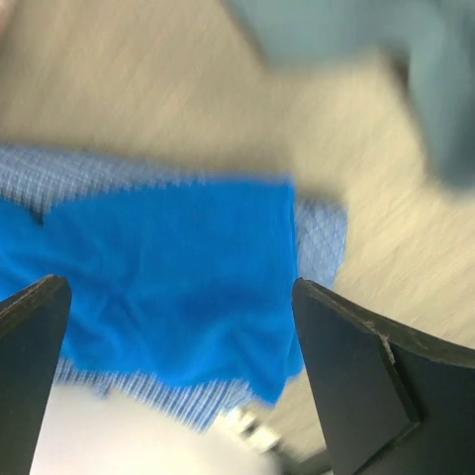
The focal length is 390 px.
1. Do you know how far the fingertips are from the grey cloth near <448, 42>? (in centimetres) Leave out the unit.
17.9
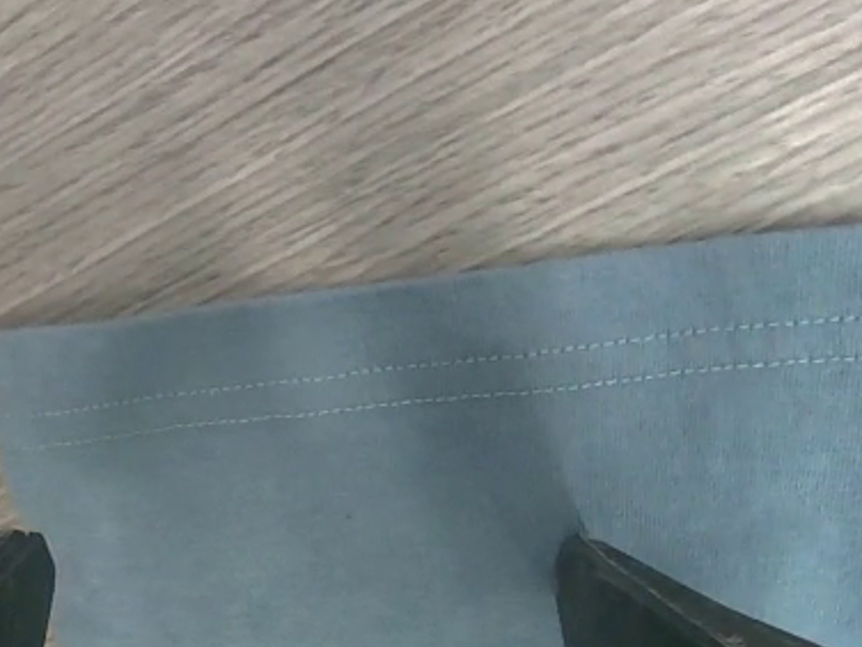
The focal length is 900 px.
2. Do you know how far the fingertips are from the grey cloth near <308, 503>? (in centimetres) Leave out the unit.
1.6
